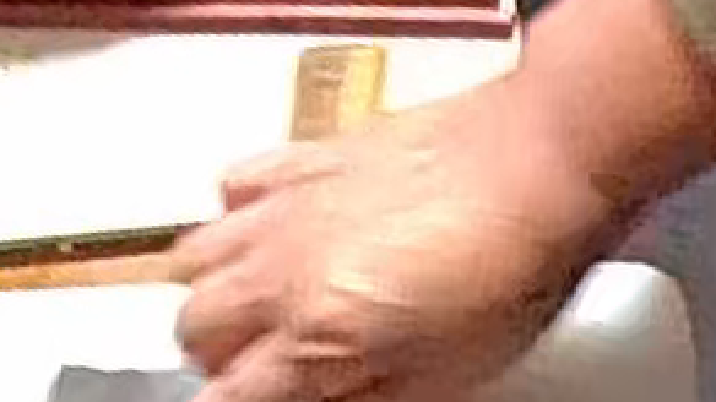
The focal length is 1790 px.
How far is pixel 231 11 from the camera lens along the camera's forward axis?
60.0 cm

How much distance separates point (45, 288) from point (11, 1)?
0.102 meters

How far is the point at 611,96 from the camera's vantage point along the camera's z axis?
45.4 cm

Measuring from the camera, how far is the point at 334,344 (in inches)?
18.73

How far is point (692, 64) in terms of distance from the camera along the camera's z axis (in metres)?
0.439

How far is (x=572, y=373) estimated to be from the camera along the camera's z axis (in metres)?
0.539

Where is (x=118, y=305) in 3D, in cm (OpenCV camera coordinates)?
(-7.5, 3.3, 55.9)

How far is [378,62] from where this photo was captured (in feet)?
1.816

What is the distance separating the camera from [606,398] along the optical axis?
1.771 ft

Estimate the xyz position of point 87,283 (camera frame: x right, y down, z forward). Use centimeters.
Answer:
(-8.6, 2.6, 56.8)

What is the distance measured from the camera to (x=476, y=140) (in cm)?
48.2

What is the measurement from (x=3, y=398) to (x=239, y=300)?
0.312 feet

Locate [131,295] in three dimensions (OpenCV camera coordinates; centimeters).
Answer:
(-7.1, 3.0, 56.0)

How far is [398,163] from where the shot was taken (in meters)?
0.488
